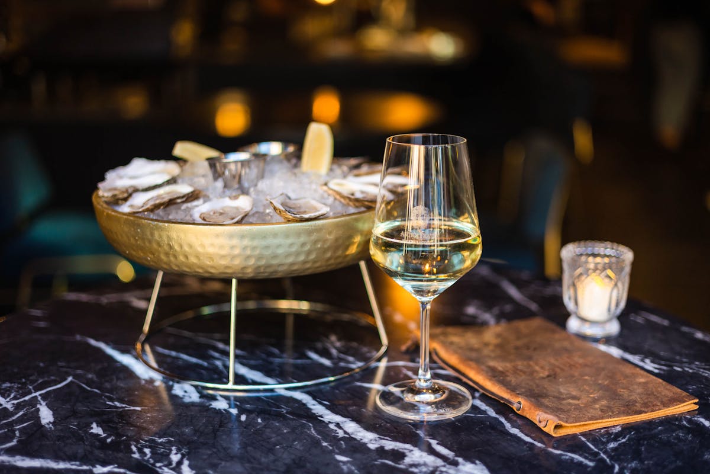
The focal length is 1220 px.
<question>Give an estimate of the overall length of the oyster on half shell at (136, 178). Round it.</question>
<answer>3 inches</answer>
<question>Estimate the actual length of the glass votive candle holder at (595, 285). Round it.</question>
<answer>3 inches</answer>
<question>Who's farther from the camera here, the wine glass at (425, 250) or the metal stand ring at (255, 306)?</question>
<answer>the metal stand ring</answer>
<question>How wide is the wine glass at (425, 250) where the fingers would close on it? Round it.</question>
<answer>3 inches</answer>
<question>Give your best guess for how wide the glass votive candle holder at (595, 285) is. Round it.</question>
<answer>2 inches</answer>
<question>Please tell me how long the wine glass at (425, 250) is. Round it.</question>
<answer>9 inches</answer>
